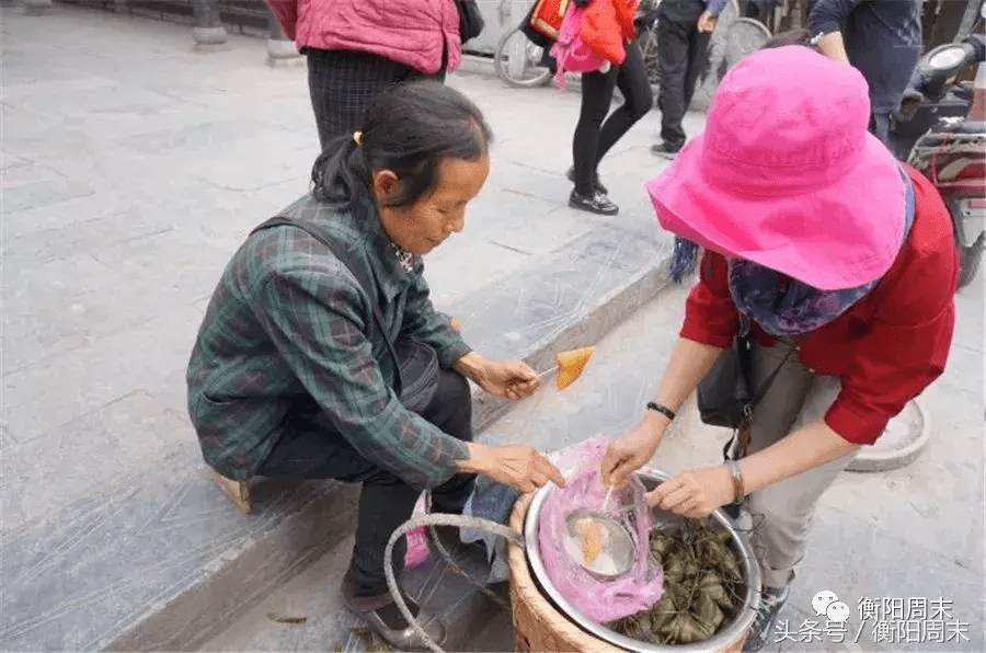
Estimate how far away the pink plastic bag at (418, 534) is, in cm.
215.6
